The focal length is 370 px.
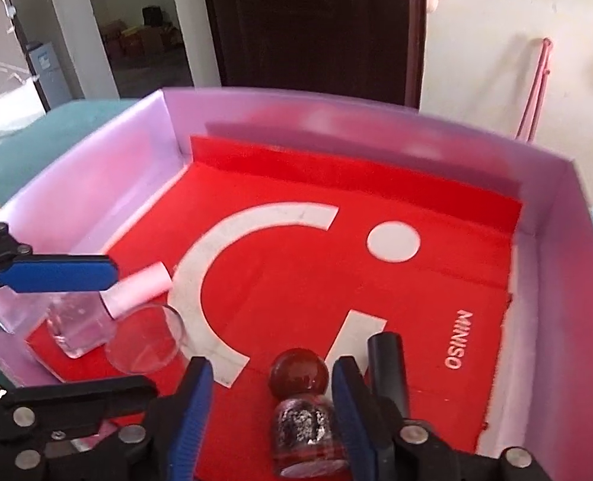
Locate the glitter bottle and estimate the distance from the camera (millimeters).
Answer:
(307,435), 119 millimeters

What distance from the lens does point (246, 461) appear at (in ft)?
0.437

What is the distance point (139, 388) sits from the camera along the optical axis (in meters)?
0.102

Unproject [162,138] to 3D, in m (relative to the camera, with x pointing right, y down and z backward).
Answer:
(-0.114, -0.090, -0.291)

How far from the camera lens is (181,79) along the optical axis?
2.793 m

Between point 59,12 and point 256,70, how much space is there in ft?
4.874

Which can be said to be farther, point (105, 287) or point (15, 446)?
point (105, 287)

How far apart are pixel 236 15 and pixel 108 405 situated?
1.245 meters

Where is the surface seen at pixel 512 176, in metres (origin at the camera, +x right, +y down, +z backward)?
(0.133, -0.042, -0.195)

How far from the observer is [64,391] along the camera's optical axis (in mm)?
87

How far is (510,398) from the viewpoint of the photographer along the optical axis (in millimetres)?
142

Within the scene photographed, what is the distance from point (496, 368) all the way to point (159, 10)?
459.3 cm

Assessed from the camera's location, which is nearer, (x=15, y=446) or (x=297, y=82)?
(x=15, y=446)

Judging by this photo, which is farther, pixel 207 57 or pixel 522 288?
pixel 207 57

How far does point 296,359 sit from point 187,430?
7.5cm

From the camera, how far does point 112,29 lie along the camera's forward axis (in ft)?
12.007

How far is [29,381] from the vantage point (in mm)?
130

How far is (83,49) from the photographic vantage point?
68.10 inches
